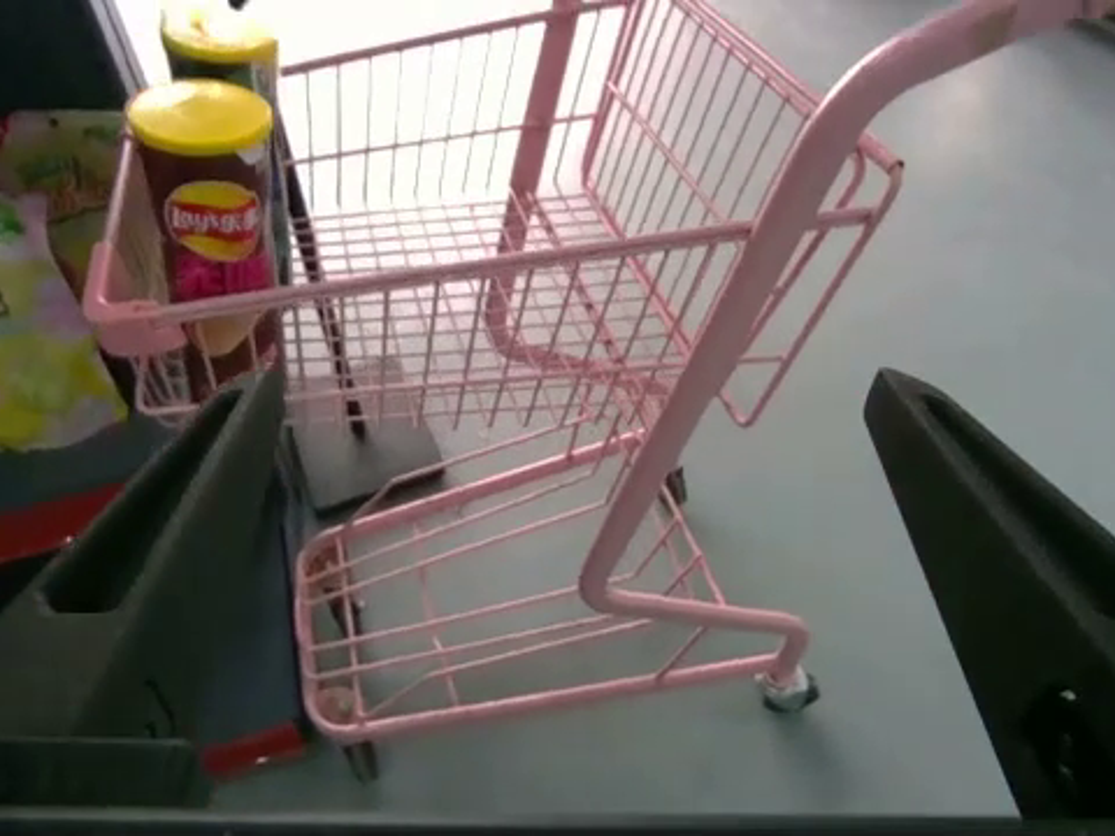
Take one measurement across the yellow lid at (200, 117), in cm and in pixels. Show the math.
Real span ≈ 6.6 cm
Edges: (128, 117), (270, 117)
Apparent span = 270 − 128 = 142 px
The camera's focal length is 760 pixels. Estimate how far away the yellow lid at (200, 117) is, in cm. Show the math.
Distance from the camera = focal length × real span / apparent span = 760 × 6.6 / 142 = 35.3 cm
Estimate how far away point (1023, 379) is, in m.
1.52
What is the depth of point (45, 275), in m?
0.55
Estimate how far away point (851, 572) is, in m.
1.23
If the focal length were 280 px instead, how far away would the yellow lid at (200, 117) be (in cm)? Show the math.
Distance from the camera = focal length × real span / apparent span = 280 × 6.6 / 142 = 13.0 cm
